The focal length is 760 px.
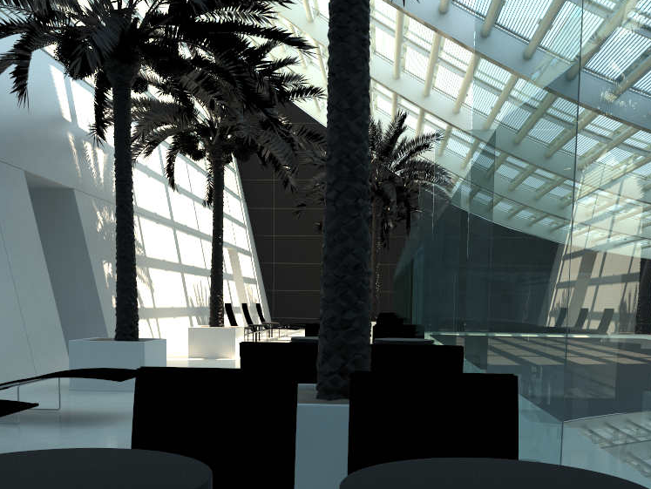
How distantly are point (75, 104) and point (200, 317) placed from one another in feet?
25.1

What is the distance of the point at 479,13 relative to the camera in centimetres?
392

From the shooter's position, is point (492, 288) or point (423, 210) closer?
point (492, 288)

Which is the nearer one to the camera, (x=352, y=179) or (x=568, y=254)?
(x=568, y=254)

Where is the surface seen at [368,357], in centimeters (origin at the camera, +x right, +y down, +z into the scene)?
(25, 65, 434)

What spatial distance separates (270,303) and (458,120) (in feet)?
50.7

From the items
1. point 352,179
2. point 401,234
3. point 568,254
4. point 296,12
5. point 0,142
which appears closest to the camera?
point 568,254

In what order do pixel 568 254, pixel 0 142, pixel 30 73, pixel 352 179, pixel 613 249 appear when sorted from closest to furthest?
pixel 613 249
pixel 568 254
pixel 352 179
pixel 0 142
pixel 30 73

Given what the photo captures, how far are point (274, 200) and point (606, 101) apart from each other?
32203mm

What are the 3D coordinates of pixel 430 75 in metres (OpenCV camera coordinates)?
(2.68, -4.19, 20.39)

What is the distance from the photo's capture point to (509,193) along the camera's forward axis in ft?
12.6

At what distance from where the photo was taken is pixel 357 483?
5.25 ft

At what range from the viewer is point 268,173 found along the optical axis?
35.4 meters

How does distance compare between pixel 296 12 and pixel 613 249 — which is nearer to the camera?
pixel 613 249

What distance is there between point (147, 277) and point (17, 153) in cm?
563

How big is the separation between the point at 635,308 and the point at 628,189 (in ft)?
1.55

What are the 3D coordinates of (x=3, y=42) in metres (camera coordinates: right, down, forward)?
(-5.19, -3.18, 13.12)

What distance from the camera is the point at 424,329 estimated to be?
30.9 feet

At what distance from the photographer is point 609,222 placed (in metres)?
3.17

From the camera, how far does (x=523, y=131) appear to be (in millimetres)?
3857

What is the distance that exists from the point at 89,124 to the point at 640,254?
49.4 feet

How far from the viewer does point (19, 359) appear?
10.6 metres

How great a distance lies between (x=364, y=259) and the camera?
172 inches
